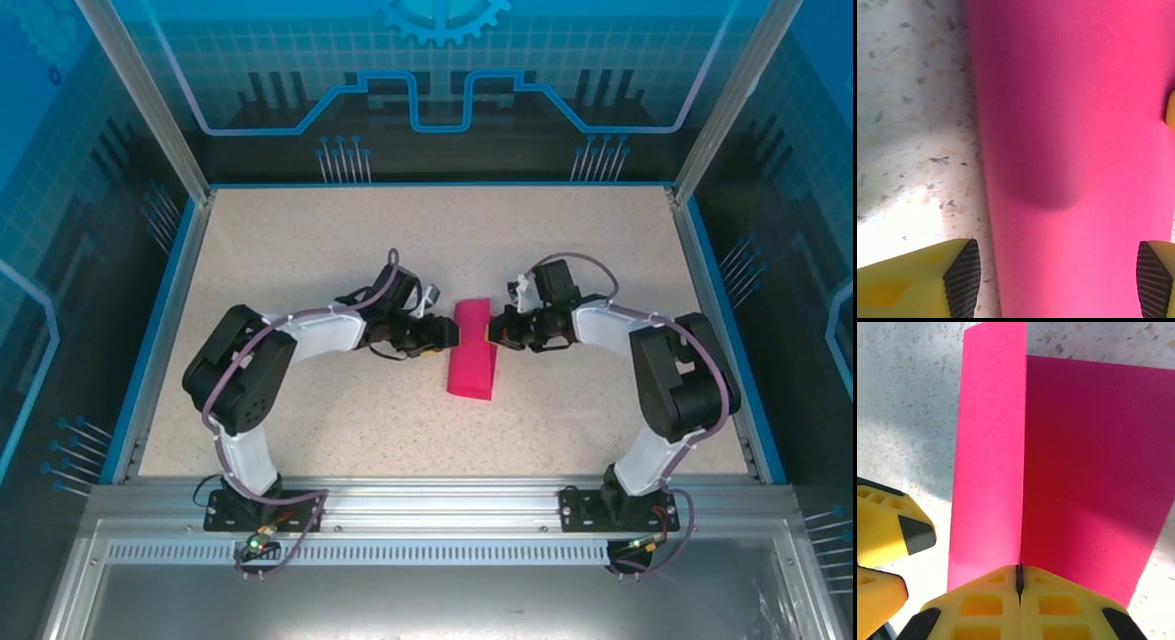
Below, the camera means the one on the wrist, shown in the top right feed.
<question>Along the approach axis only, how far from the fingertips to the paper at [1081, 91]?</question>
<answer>3.2 centimetres.</answer>
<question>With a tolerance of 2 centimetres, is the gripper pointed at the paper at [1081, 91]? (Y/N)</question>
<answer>N.</answer>
